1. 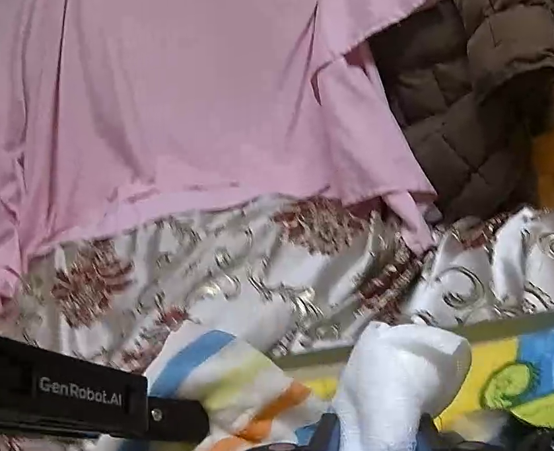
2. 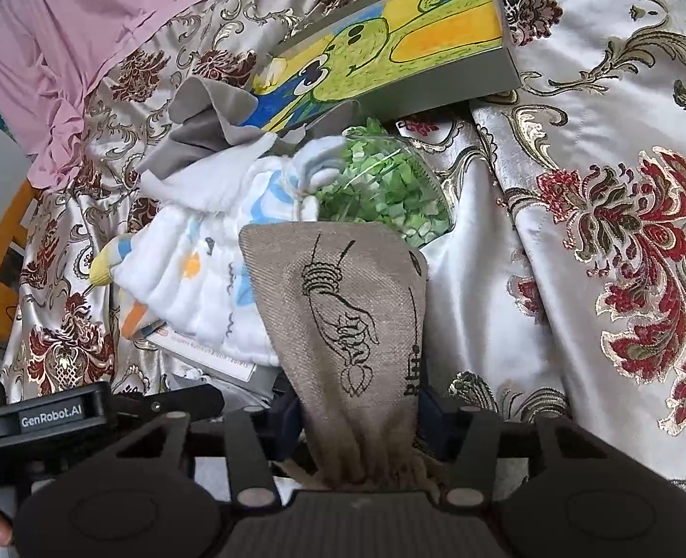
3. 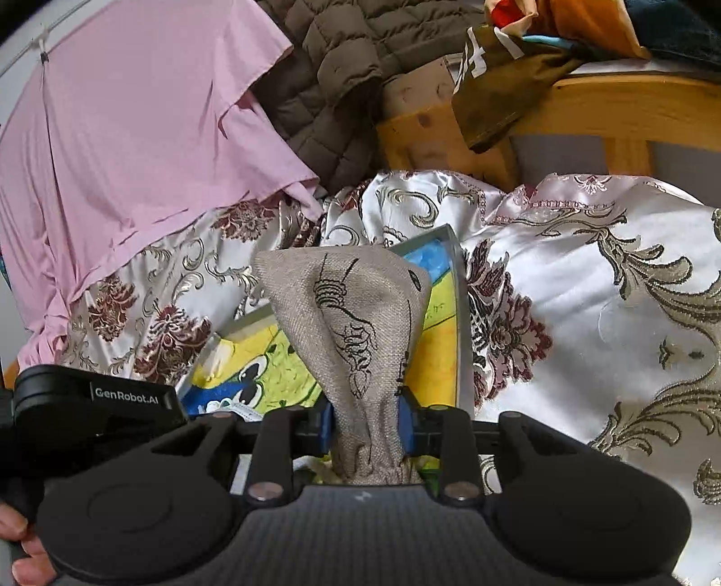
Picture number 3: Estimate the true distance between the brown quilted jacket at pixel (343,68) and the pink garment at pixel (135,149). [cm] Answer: 72.0
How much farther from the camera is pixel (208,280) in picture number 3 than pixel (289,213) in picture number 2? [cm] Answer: 37.4
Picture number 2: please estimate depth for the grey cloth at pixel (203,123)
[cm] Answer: 20.2
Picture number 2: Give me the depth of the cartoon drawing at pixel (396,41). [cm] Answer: 31.8
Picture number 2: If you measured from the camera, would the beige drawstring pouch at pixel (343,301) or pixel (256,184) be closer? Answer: beige drawstring pouch at pixel (343,301)
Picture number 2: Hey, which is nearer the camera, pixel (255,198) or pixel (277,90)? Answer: pixel (255,198)
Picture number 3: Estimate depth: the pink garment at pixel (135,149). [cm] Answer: 73.8
